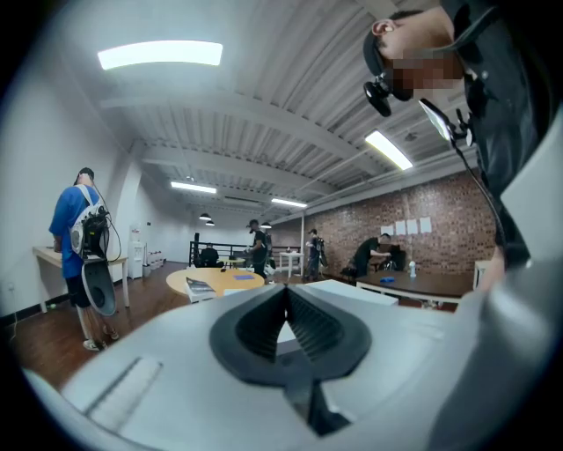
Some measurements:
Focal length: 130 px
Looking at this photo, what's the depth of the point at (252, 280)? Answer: 121.7cm.
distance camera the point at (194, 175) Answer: 325.0cm.
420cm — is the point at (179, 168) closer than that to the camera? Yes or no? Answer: Yes.
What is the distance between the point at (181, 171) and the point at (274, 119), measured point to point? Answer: 296.6cm.
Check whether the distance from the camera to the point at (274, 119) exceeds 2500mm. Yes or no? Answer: No.
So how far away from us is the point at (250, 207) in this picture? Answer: 485.0cm.
